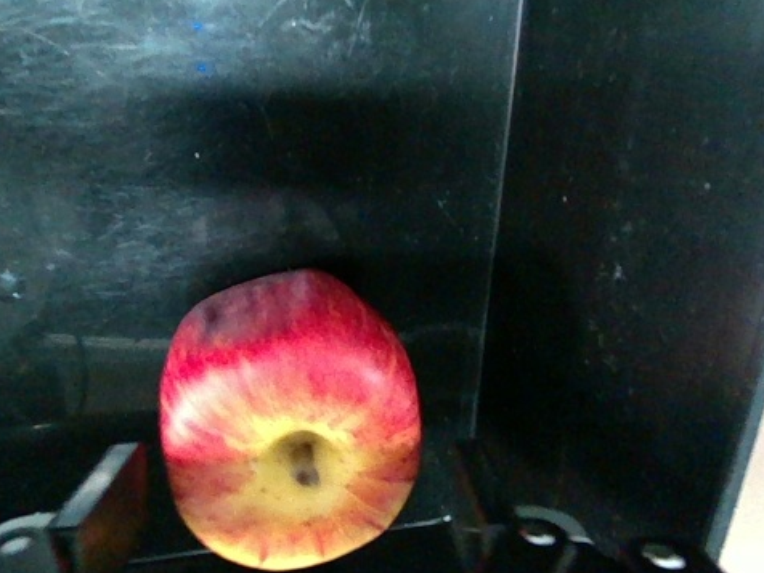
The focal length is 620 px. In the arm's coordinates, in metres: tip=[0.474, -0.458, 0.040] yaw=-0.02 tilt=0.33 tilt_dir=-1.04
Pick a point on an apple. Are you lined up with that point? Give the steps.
Apple: at (291, 422)
Where the gripper would land: (299, 463)
Error right in the picture ≈ -0.003 m
Error up in the picture ≈ 0.027 m
Picture right, in the arm's axes = (cos(yaw), sin(yaw)) = (cos(-0.02), sin(-0.02)) = (1.000, -0.020)
Picture up, in the arm's axes = (-sin(yaw), cos(yaw)) = (0.020, 1.000)
Move = error right × picture right + error up × picture up = -0.003 × (1.000, -0.020) + 0.027 × (0.020, 1.000) = (-0.002, 0.027) m
Goal = tip + move = (0.474, -0.458) + (-0.002, 0.027) = (0.472, -0.431) m
Distance to move = √((-0.002)² + 0.027²) = 0.027 m
Lined up (within 0.02 m)? 0.027 ≥ 0.02, so no
